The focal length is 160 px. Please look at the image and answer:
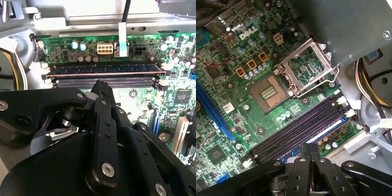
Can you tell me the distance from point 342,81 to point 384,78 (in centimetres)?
6.2

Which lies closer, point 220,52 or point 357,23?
point 357,23

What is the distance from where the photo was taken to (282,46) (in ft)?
0.729

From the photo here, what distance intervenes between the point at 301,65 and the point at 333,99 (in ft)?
0.209

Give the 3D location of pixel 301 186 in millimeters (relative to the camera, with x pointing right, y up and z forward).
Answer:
(4, -44, 79)

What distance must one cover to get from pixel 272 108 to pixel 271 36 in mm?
98

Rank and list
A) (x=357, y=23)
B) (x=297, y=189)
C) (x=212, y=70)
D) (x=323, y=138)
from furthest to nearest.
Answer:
(x=212, y=70)
(x=323, y=138)
(x=357, y=23)
(x=297, y=189)

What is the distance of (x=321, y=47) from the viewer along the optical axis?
198mm

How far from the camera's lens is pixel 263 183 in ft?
0.305

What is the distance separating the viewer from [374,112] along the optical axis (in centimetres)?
24.0

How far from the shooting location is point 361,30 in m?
0.116

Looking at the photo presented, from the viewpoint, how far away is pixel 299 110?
0.740 feet

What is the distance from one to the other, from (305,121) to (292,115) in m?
0.020

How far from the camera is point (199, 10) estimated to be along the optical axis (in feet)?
0.500

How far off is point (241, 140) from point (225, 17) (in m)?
0.169

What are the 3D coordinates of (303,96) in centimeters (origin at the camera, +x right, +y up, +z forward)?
(1.4, 0.3, 22.5)

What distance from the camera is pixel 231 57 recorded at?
22.2 cm

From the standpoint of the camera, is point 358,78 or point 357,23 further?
point 358,78

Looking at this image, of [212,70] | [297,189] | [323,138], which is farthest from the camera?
[212,70]

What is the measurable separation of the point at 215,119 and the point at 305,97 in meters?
0.124

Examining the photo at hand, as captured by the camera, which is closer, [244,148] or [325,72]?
[325,72]

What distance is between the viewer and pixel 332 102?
0.717ft

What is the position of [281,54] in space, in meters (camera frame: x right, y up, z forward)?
(-0.017, 0.060, 0.223)
